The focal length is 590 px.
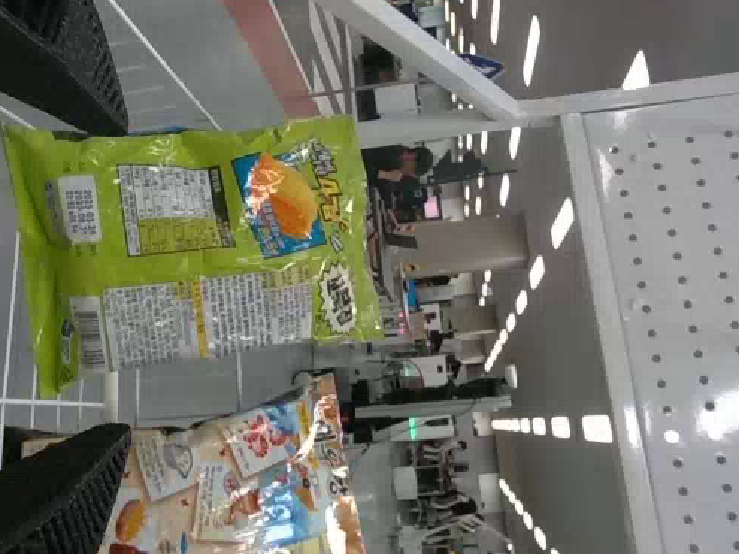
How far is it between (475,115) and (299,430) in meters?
0.25

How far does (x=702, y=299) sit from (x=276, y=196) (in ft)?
0.93

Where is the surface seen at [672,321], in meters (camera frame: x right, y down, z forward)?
(0.192, 0.029, 0.374)

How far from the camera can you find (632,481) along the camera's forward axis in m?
0.36

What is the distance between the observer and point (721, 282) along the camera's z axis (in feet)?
1.23

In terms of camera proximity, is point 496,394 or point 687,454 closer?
point 687,454

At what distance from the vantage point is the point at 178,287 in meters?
0.36

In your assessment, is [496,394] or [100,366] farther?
[496,394]

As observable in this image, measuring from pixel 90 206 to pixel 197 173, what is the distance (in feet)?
0.22

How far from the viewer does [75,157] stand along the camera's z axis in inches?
13.55

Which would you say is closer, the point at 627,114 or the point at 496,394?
the point at 627,114

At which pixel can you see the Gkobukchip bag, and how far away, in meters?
[199, 250], 0.365 meters

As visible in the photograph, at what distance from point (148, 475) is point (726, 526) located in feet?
1.09

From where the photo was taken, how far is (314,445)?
14.55 inches

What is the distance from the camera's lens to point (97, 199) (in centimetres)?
34.5

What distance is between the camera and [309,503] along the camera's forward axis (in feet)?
1.13

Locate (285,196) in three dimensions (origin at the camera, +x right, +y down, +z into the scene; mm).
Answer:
(-56, -54, 393)

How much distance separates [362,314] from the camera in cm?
42.9
